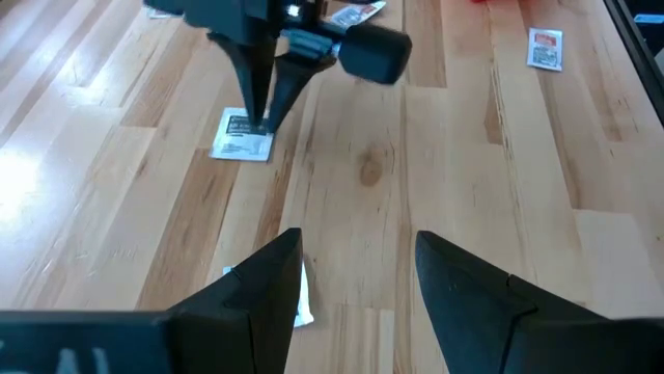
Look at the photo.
Query: Is the white packet at (545,43) within a radius of 20 cm around the gripper fingertips? True or false?
Result: false
